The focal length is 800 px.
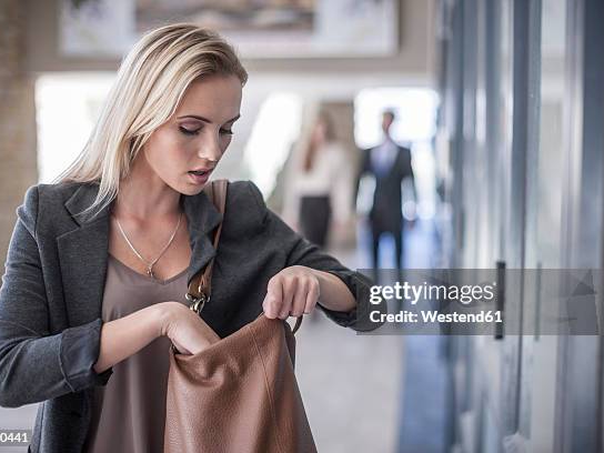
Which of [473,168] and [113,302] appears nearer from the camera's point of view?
[113,302]

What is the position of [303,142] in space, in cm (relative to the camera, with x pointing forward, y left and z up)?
(540, -1, 57)

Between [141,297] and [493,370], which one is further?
[493,370]

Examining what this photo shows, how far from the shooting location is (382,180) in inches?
220

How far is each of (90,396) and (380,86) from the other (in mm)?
6451

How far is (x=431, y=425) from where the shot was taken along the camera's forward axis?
12.2 ft

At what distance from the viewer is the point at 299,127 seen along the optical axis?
37.9ft

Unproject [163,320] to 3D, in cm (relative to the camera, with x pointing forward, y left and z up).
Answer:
(93, 16, -11)

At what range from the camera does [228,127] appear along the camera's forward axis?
100cm

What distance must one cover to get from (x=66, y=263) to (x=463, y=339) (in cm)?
255

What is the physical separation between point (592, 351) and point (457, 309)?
19 centimetres

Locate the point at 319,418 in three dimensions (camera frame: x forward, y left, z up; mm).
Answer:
(3255, -70, -779)

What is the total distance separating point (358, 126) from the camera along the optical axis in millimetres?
11476

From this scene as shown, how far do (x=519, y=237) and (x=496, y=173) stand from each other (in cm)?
56

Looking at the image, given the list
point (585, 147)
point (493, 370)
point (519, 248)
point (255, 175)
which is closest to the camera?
point (585, 147)

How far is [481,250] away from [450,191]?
1656 mm

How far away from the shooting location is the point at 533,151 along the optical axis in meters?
1.51

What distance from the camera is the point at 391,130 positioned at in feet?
16.7

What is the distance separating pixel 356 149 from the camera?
11538 mm

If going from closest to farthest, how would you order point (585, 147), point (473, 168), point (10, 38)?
point (585, 147)
point (10, 38)
point (473, 168)

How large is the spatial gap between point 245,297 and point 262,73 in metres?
5.16

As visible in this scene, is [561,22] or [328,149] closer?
[561,22]

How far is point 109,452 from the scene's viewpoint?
1.07 m
